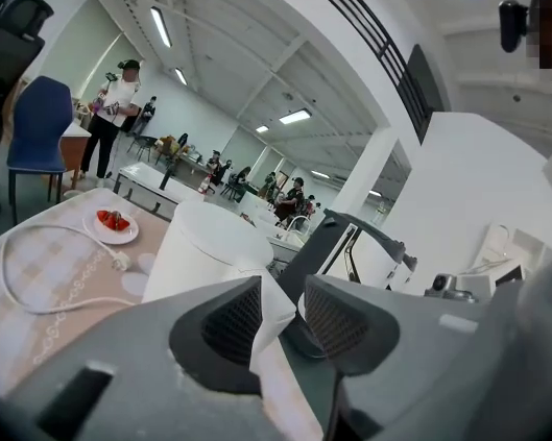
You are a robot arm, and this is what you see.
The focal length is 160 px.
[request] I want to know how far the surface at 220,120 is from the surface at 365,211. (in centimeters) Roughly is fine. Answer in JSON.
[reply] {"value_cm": 556}
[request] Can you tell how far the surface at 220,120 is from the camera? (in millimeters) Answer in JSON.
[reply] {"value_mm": 4446}
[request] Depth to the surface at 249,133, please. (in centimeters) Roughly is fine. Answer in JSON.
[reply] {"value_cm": 458}
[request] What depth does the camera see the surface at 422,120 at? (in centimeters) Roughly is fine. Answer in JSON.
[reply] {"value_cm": 188}
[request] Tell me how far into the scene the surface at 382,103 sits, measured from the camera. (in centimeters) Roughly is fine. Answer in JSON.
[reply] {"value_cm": 129}
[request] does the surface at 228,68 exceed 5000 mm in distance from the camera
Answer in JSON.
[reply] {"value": false}
